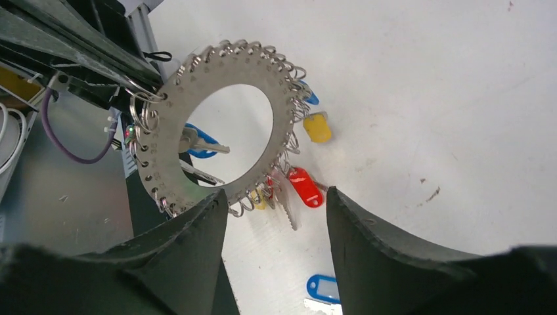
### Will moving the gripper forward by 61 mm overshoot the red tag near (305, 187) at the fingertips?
No.

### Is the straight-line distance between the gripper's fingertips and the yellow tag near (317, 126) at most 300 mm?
Yes.

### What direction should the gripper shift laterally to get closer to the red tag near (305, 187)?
Right.

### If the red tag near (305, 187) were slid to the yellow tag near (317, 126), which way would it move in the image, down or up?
Up.

